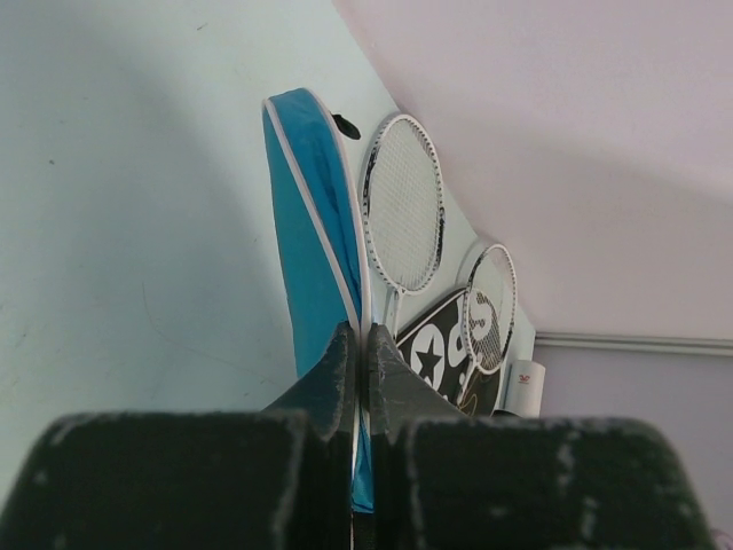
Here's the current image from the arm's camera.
Of the surface at (489, 34) and the surface at (488, 155), the shallower in depth is the surface at (489, 34).
The surface at (686, 390) lies at roughly 0.902 meters from the camera.
The camera sees the surface at (10, 293) at a depth of 0.248 meters.
In the depth comparison of the surface at (231, 266) and the surface at (496, 361), the closer one is the surface at (231, 266).
Seen from the camera, the surface at (590, 205) lies at a depth of 0.666 meters.
